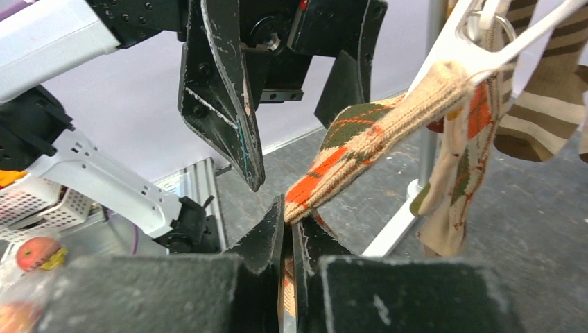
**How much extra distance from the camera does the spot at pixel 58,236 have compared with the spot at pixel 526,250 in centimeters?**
About 32.3 cm further away.

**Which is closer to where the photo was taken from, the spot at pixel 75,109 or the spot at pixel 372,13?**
Should be the spot at pixel 372,13.

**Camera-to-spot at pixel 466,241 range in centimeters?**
Somewhere near 47.7 cm.

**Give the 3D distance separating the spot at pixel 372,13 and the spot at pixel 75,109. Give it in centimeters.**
The distance is about 68.1 cm.

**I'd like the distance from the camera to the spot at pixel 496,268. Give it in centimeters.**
Around 44.0 cm.

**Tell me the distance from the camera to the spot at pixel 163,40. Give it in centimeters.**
The spot at pixel 163,40 sits about 61.3 cm away.

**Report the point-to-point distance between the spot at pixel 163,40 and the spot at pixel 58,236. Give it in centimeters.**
Straight line: 57.7 cm.

